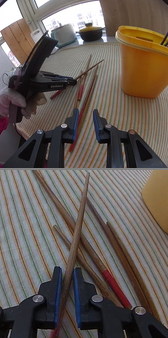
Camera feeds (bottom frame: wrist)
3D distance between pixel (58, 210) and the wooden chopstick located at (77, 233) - 1.4 inches.
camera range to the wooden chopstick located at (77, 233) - 5.4 inches.
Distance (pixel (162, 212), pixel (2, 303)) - 8.2 inches.
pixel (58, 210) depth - 5.8 inches.
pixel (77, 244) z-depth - 5.3 inches.
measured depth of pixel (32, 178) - 6.2 inches.
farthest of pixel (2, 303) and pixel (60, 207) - Pixel (60, 207).
